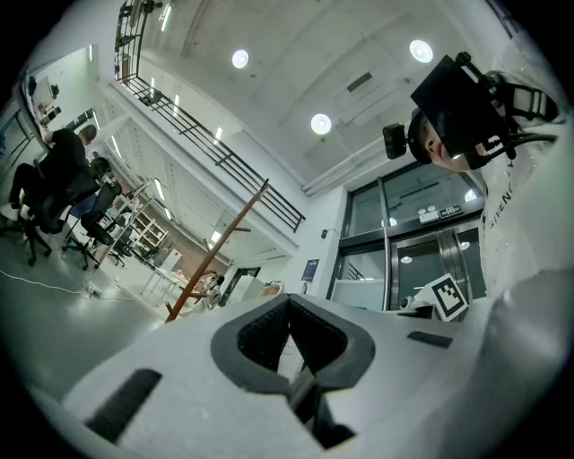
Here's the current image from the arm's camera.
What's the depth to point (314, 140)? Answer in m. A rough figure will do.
3.9
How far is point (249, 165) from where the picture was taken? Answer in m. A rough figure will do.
3.7
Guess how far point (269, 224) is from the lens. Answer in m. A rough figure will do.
3.2
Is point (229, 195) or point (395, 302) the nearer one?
point (395, 302)
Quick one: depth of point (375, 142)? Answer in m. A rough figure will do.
2.8
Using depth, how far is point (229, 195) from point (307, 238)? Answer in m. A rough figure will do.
2.1
